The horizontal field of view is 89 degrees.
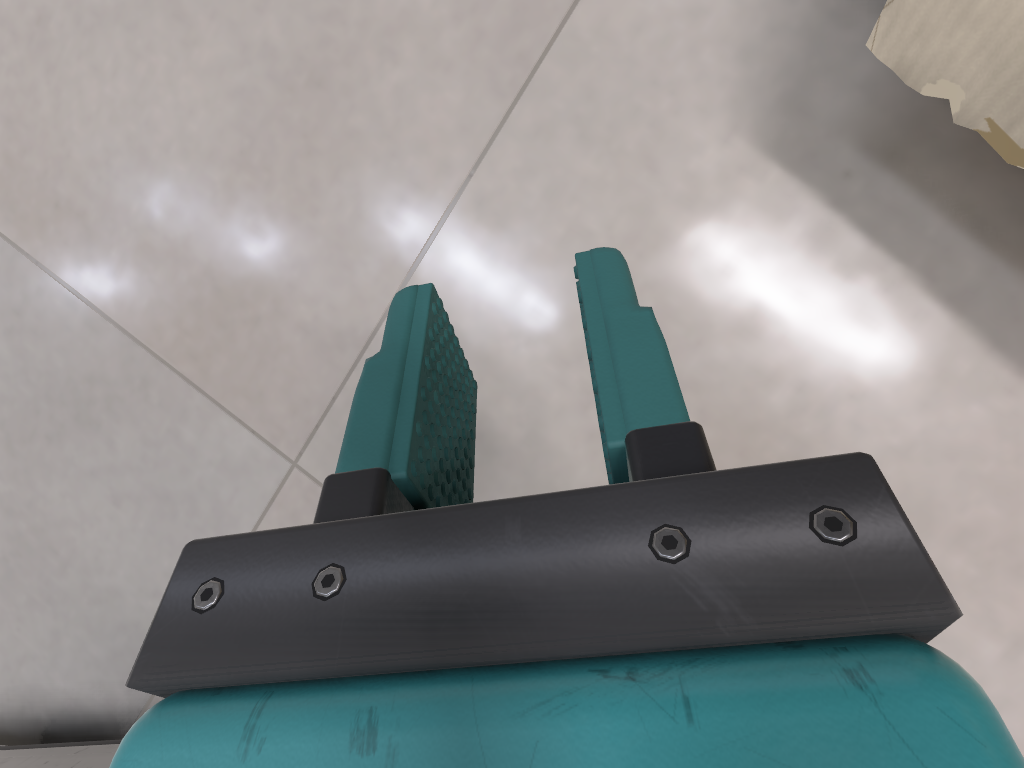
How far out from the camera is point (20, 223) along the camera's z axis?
16.74 inches

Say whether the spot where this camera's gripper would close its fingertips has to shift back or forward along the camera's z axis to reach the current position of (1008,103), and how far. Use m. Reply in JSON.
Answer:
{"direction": "forward", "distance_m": 0.077}

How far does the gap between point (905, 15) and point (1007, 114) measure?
0.06 meters

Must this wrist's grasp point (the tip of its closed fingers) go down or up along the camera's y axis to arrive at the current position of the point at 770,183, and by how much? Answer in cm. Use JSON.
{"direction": "up", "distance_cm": 10.7}

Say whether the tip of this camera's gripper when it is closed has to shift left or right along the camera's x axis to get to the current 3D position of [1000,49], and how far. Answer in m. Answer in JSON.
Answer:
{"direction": "right", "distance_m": 0.188}

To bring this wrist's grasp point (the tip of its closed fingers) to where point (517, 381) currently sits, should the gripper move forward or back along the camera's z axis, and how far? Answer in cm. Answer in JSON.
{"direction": "forward", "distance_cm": 22.2}

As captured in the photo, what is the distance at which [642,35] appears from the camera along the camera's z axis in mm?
321

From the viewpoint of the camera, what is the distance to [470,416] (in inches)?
5.16

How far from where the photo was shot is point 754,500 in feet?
0.20

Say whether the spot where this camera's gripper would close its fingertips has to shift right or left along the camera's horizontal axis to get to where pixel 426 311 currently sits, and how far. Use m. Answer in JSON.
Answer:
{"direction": "left", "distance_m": 0.020}

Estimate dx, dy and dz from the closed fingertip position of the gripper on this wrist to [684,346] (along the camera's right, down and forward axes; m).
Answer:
(0.108, -0.010, 0.199)

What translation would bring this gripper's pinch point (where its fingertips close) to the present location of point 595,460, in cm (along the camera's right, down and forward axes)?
(5.4, 6.5, 21.6)

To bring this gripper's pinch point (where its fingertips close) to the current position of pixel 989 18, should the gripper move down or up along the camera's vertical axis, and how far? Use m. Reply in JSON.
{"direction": "up", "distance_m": 0.126}

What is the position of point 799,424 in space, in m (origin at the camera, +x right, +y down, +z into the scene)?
(0.177, 0.025, 0.320)

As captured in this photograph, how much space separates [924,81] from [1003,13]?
2.8cm

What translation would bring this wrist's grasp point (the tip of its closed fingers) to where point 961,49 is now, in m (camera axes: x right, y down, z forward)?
(0.177, -0.119, 0.076)

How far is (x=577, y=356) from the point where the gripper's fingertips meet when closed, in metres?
0.22

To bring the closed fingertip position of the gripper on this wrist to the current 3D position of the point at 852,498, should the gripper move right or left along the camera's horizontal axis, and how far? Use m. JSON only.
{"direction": "right", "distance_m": 0.037}

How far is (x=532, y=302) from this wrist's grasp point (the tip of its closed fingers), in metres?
0.22
